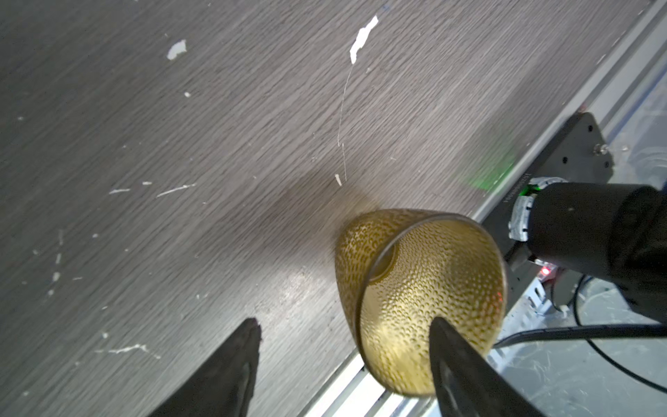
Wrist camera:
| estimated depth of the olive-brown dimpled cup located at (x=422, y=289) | 5.6 inches |
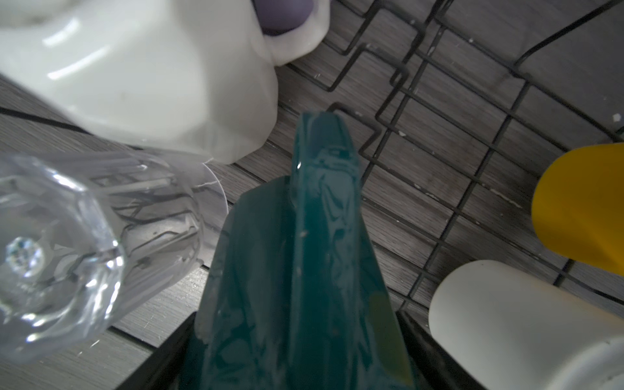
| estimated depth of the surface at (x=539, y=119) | 7.0 inches |
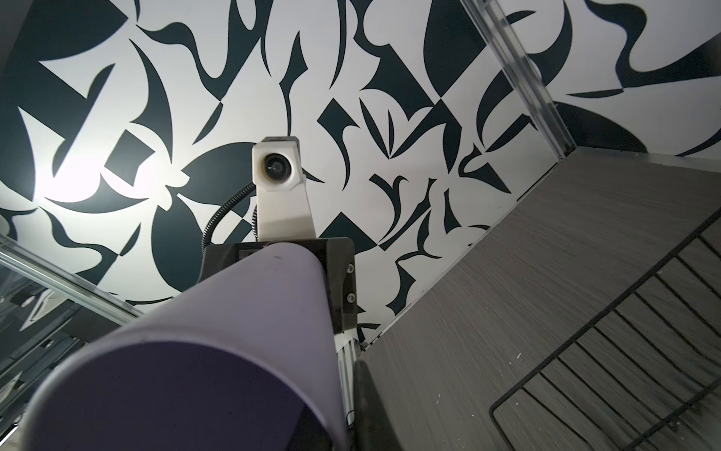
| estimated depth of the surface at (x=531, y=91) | 20.4 inches |
